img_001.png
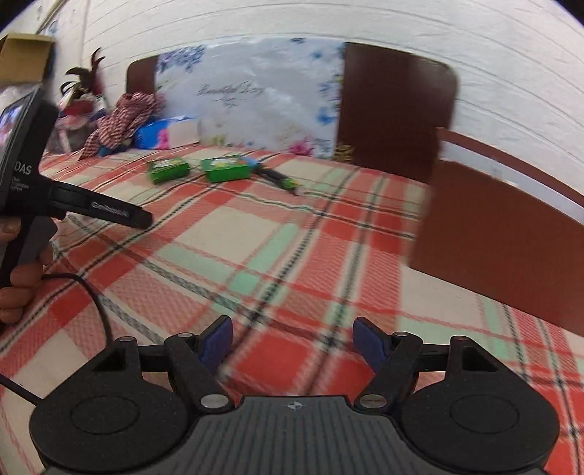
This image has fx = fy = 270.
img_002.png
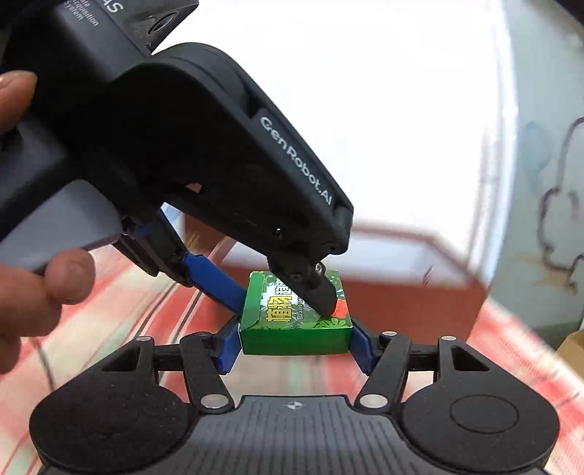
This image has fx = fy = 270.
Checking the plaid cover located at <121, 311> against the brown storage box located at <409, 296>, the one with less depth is the brown storage box.
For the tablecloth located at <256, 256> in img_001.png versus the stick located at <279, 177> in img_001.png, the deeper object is the stick.
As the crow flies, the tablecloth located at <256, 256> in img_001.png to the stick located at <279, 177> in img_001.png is 7 inches.
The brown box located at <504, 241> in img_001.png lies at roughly 7 inches from the camera.
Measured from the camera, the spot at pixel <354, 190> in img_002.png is 22 inches away.
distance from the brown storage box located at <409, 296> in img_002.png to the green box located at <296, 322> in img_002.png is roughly 6 inches
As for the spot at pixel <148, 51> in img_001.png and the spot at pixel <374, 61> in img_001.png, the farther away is the spot at pixel <148, 51> in img_001.png.
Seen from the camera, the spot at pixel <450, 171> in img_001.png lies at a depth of 7 inches.
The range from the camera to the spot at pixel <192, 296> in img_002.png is 14 inches.
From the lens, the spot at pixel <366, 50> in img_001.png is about 15 inches away.
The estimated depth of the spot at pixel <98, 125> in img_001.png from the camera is 18 inches.
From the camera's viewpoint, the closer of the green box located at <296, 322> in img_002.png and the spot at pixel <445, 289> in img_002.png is the green box located at <296, 322> in img_002.png.
